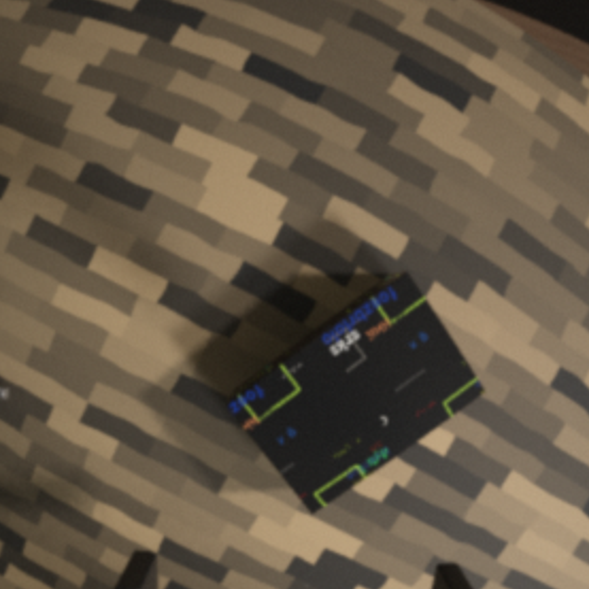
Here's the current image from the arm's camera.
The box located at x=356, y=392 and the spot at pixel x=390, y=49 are 17 centimeters apart.
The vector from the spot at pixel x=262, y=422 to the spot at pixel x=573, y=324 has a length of 17 centimeters.
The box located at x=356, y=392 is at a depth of 21 centimeters.
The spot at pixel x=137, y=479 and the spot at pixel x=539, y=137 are 27 centimeters apart.
